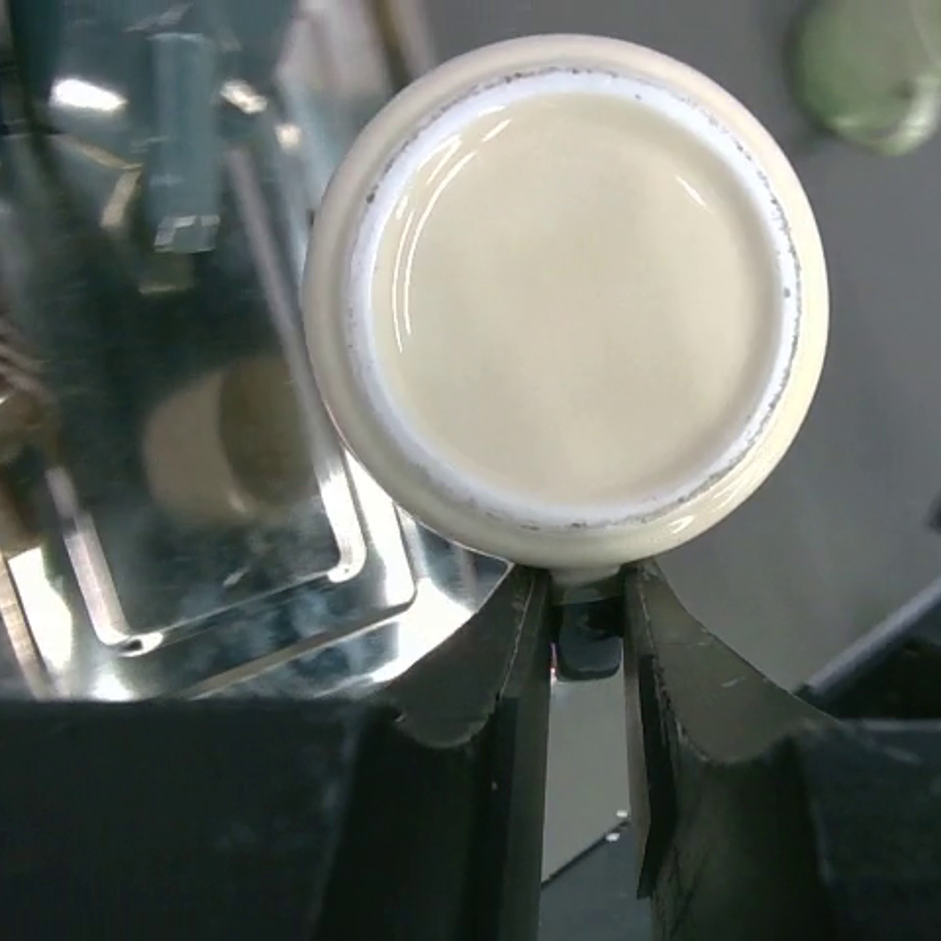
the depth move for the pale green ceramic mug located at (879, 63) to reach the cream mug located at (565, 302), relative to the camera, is closer
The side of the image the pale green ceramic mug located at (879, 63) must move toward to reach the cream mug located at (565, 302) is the left.
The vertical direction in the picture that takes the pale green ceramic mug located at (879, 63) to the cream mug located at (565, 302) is down.
